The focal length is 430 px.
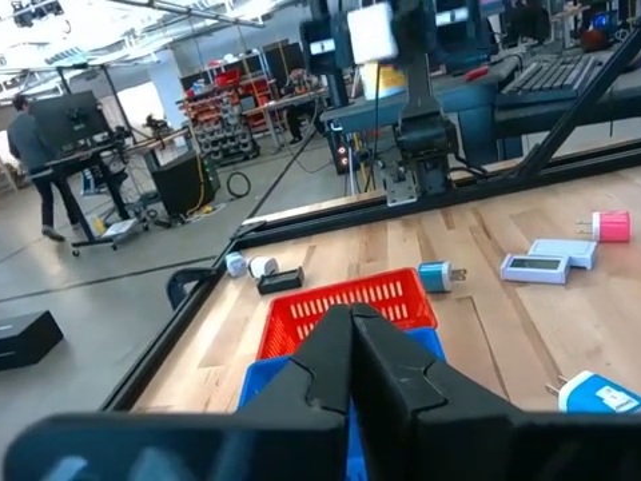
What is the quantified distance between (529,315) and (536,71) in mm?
906

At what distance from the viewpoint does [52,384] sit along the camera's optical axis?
2058mm

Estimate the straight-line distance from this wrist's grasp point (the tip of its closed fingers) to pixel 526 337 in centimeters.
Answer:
33.1

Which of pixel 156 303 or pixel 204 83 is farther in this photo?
pixel 204 83

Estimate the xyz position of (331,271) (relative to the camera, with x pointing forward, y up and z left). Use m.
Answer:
(0.611, -0.044, -0.015)

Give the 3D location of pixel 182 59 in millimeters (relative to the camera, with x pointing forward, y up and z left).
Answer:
(4469, 1886, 1446)

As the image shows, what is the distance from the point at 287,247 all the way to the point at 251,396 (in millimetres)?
422

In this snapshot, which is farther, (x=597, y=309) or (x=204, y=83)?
(x=204, y=83)

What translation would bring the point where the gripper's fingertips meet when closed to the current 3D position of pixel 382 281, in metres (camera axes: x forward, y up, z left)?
(0.326, -0.021, -0.054)

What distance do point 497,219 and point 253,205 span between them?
341.7 centimetres

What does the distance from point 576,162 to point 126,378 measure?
71.3 cm

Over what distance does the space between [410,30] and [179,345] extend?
0.448 metres

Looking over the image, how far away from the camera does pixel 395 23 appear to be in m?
0.449

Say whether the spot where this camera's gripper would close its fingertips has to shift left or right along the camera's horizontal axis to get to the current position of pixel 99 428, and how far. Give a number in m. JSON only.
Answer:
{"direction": "left", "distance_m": 0.025}

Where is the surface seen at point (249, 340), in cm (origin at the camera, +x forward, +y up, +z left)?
(50.2, -11.6, 8.4)

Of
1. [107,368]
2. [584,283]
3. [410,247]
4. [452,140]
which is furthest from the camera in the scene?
[107,368]

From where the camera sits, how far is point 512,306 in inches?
16.87

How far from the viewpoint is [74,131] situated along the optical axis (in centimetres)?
342.6

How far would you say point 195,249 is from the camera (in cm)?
325.9

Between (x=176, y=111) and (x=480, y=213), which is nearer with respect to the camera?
(x=480, y=213)

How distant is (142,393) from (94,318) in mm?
2488

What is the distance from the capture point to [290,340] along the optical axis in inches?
17.30

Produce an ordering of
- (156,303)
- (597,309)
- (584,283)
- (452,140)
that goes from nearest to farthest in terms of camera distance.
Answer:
1. (597,309)
2. (584,283)
3. (452,140)
4. (156,303)

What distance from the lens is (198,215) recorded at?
13.334 feet

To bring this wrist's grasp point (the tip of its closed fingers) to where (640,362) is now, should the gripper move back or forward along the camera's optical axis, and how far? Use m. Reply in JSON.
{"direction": "forward", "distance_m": 0.216}

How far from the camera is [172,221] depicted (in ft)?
13.309

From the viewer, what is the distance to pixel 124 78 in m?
4.399
